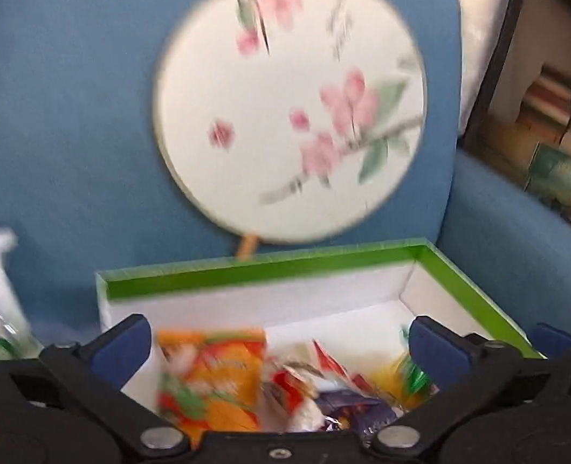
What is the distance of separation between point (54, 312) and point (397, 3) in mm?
385

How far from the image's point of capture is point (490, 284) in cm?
34.2

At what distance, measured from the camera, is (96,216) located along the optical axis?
25.7 centimetres

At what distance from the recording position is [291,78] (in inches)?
10.07

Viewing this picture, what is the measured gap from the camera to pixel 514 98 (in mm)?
488

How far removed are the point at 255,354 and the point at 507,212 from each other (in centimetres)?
26.2

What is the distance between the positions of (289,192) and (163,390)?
0.16 m

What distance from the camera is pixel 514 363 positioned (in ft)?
0.27

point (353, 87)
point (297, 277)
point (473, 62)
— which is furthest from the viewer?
point (473, 62)

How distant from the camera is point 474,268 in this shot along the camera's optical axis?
1.183 ft

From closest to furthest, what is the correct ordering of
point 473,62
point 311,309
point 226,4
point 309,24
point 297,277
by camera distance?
point 226,4 < point 309,24 < point 297,277 < point 311,309 < point 473,62

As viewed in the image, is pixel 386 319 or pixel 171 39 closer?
pixel 171 39

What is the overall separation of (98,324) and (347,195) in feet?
0.71

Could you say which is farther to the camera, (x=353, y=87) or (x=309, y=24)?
(x=353, y=87)

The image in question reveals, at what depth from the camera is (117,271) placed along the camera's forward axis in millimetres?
276

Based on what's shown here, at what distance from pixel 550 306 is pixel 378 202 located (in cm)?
17.6

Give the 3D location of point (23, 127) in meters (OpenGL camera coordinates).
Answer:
(-0.172, 0.068, -0.216)

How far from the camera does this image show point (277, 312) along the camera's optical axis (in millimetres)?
311

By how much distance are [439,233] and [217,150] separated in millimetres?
251

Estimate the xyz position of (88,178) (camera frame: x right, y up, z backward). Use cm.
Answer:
(-13.3, 3.6, -24.5)

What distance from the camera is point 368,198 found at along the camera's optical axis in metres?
0.32

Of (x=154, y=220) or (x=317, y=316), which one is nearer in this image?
(x=154, y=220)

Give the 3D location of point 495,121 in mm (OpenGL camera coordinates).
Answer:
(283, 148, -474)
